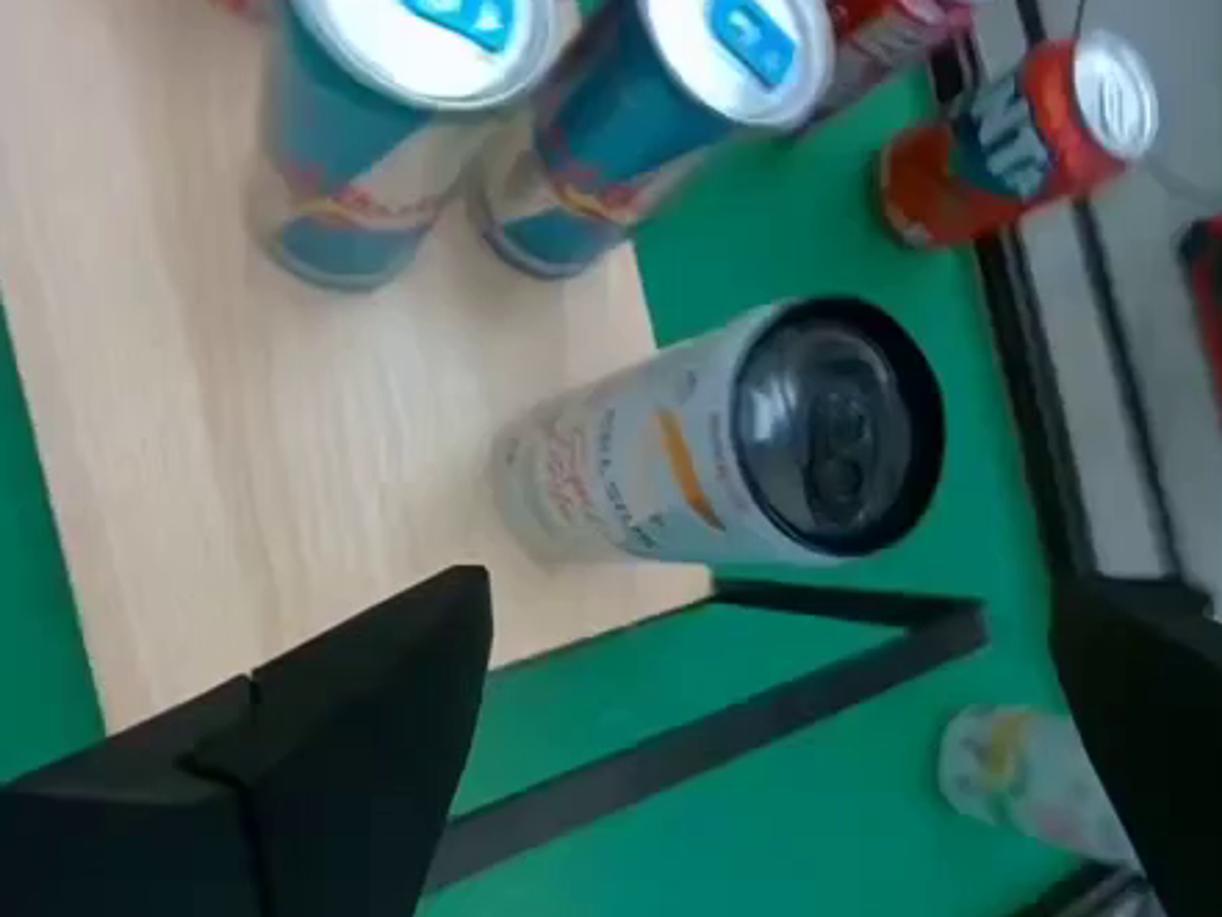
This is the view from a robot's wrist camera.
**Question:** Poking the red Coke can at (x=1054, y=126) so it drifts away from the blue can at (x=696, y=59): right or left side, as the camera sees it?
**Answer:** Left

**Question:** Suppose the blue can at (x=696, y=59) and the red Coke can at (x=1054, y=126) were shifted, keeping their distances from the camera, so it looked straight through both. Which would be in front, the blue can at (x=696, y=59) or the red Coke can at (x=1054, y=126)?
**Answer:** The blue can

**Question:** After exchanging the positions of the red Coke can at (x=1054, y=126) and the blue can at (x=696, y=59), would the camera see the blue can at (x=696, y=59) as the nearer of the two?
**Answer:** No

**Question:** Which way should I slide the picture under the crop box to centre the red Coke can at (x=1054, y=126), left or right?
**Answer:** Left

